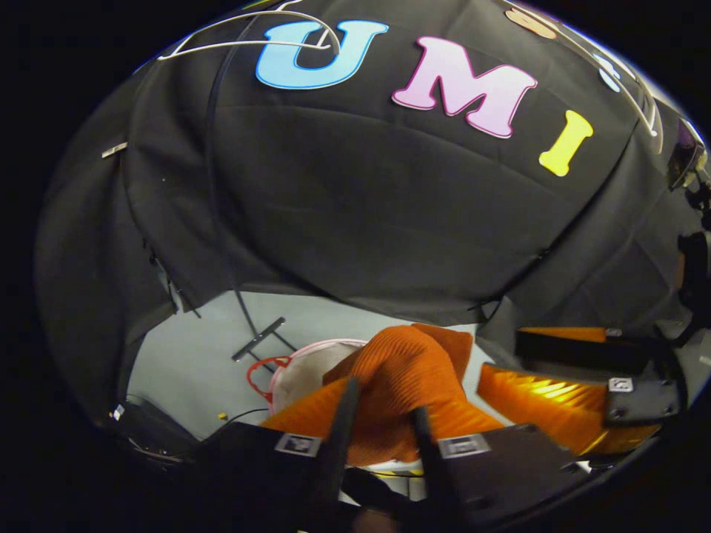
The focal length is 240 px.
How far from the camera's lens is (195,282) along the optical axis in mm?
980

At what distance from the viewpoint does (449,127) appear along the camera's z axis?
0.486 m

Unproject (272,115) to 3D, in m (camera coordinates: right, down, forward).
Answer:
(-0.239, -0.456, 0.489)

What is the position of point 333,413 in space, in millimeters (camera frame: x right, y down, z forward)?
(-13, 79, 93)

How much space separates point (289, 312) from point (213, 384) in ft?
1.936

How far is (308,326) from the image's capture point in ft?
3.814

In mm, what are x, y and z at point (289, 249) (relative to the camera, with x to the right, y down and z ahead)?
(-267, -77, 935)

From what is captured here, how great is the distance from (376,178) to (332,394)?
63.7 centimetres

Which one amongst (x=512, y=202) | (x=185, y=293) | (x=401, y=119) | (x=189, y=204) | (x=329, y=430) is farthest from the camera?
(x=185, y=293)

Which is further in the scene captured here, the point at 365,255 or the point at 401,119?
the point at 365,255

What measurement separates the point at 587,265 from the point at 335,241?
1.033 metres

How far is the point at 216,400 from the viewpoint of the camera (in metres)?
0.742

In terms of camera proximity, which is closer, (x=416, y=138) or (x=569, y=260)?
(x=416, y=138)

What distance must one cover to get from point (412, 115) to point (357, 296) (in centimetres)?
90.9

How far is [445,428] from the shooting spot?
73 mm

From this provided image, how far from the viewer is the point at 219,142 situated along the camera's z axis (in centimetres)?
55.3

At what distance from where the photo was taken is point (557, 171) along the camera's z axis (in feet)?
1.647

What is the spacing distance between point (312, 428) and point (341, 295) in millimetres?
1090

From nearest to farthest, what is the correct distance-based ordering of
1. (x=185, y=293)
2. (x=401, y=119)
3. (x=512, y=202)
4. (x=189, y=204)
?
(x=401, y=119) < (x=512, y=202) < (x=189, y=204) < (x=185, y=293)

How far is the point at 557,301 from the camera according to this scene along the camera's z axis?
0.761m

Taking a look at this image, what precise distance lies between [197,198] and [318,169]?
506 mm

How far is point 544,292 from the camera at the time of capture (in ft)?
2.671

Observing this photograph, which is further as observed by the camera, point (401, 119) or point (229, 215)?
point (229, 215)
